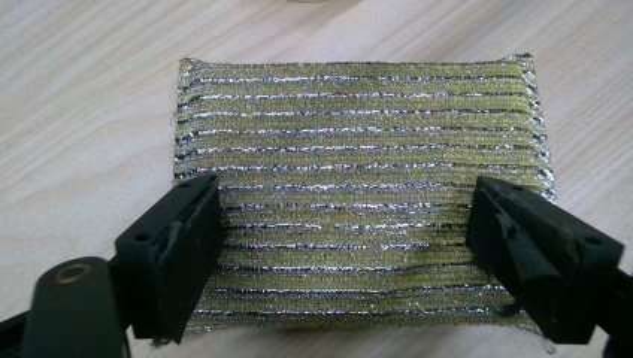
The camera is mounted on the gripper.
* **gold-and-silver scouring cloth pixel:** [359, 194]
